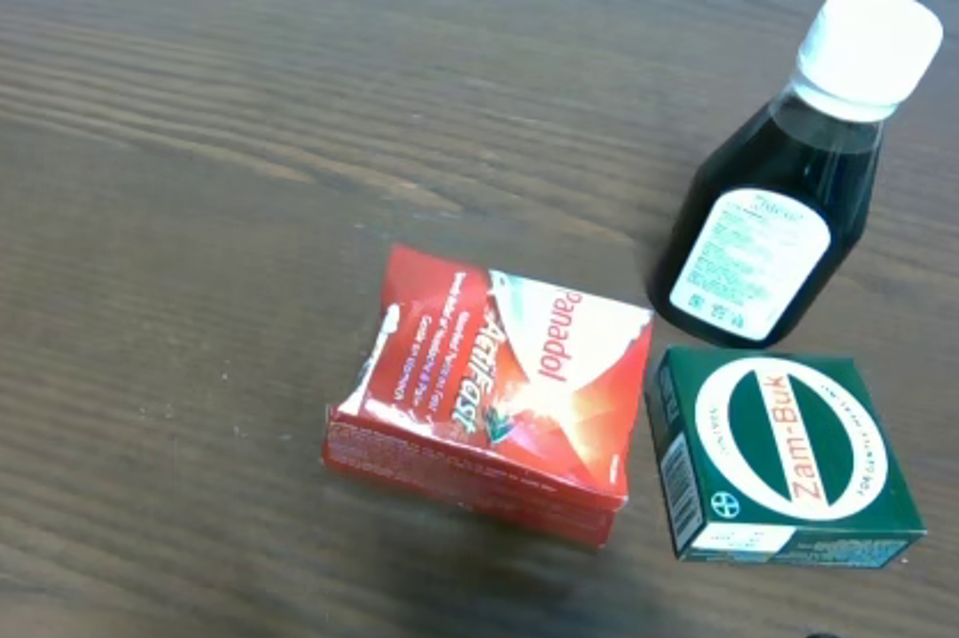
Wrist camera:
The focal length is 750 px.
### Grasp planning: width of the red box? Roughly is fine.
around 77 millimeters

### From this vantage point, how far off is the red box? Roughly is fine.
around 209 millimeters

